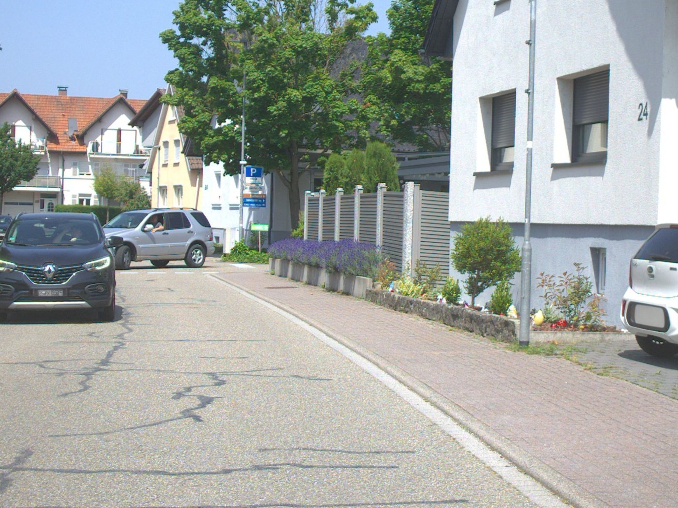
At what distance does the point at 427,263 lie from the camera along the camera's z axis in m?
26.6

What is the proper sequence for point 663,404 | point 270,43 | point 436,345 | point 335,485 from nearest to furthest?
point 335,485, point 663,404, point 436,345, point 270,43

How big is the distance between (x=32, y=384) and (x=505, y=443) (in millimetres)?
4849

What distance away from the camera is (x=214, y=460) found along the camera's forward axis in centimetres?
944

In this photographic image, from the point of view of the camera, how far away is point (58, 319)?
2173cm

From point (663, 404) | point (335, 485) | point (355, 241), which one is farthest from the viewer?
point (355, 241)

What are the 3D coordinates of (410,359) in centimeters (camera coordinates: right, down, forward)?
(74, 108, 1545)

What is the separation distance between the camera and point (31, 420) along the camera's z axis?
35.6ft

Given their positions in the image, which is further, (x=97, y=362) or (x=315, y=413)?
(x=97, y=362)

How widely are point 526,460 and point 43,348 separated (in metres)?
8.43

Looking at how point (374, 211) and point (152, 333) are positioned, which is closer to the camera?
point (152, 333)

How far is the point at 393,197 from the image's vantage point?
2883 cm

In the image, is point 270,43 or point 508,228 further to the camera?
point 270,43

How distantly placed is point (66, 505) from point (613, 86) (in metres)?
13.4

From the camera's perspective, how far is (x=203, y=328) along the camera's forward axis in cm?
1976

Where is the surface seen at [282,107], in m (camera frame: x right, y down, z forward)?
(-1.91, -4.90, 50.49)

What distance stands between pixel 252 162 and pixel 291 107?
15.8 ft

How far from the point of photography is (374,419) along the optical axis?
1124 centimetres

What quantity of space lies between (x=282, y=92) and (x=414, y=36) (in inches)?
257

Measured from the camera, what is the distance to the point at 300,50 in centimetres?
4899

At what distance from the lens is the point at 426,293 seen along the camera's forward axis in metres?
24.8

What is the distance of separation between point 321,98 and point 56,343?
32919 millimetres

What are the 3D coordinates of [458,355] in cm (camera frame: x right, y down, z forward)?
(125, 106, 1577)
